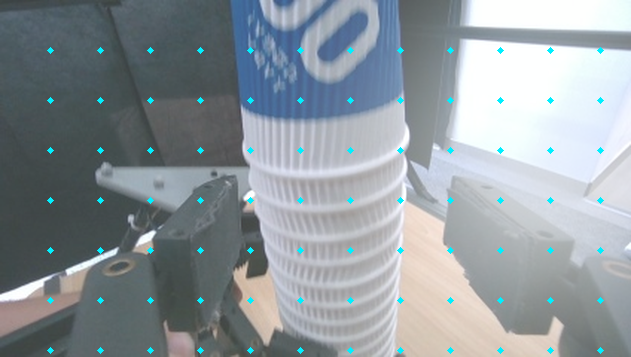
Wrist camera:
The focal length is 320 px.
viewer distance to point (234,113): 1318 mm
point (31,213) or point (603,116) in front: Point (31,213)
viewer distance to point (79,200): 1107 mm
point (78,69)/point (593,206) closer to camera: Point (78,69)
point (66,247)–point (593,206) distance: 2169 mm
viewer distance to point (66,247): 1134 mm
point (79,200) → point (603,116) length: 2056 mm
